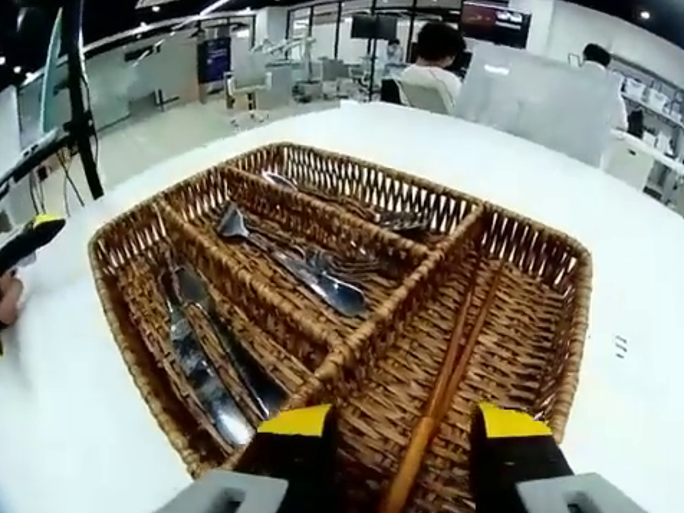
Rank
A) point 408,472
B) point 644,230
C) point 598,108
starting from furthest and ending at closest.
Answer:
point 598,108 > point 644,230 > point 408,472

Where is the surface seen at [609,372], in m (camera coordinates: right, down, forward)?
(0.187, 0.083, 0.141)

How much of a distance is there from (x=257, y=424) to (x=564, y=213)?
1.352ft

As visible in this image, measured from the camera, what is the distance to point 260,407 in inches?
5.70

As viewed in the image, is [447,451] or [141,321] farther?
[141,321]

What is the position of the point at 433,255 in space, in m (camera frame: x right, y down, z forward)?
(0.053, -0.001, 0.172)

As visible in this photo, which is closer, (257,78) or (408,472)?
(408,472)

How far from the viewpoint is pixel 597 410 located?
0.122 metres

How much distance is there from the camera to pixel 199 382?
156mm

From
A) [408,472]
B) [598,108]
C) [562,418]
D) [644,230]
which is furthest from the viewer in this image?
[598,108]

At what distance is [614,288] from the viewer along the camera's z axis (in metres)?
0.207

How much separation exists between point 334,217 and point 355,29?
3.903m

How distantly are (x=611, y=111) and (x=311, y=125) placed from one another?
2.421 ft

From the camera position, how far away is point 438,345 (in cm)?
17.0

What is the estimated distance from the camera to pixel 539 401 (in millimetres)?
118

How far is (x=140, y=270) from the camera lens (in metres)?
0.239

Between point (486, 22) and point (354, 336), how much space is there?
2.837 metres

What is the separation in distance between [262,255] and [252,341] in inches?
3.35

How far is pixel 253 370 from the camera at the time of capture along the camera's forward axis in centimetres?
16.4

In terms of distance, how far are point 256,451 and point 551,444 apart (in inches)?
3.64

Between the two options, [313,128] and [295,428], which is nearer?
[295,428]

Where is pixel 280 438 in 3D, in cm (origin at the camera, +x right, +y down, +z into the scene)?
(-2.2, 5.8, 8.4)

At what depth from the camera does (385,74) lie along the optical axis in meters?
3.615
